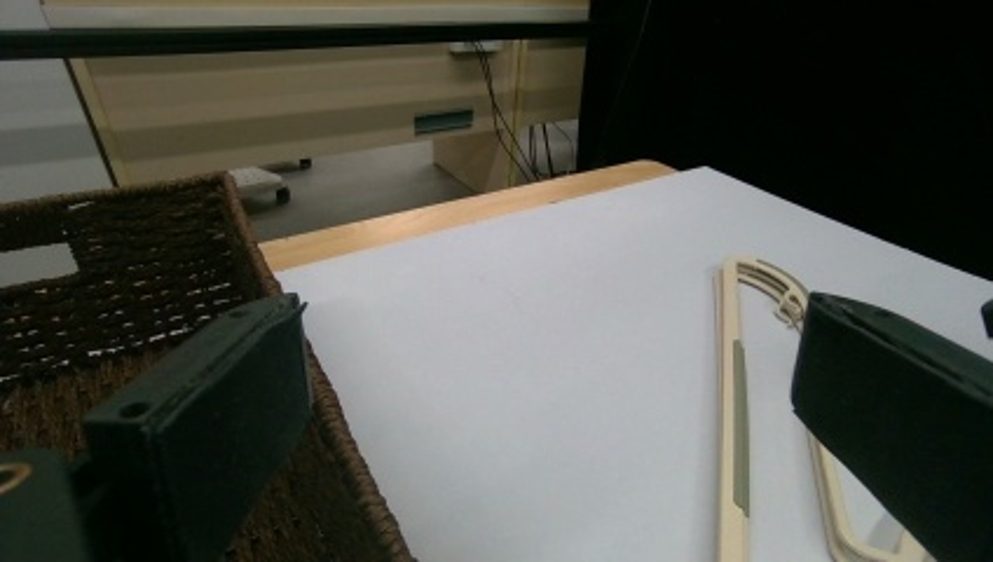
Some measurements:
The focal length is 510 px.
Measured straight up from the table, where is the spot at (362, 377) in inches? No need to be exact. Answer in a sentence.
It's 0 in up.
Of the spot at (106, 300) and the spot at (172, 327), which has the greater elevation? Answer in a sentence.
It's the spot at (106, 300).
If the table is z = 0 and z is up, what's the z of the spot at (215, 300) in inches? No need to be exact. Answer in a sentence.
It's 1 in up.
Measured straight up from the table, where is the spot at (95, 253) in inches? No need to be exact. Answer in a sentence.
It's 3 in up.
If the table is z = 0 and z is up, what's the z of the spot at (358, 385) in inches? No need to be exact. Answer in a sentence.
It's 0 in up.
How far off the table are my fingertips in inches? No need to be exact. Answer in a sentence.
The drop is 7 in.
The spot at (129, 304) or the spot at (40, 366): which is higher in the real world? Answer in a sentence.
The spot at (129, 304) is higher.
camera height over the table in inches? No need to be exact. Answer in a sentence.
It's 10 in up.
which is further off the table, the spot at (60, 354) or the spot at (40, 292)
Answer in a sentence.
The spot at (40, 292) is higher.
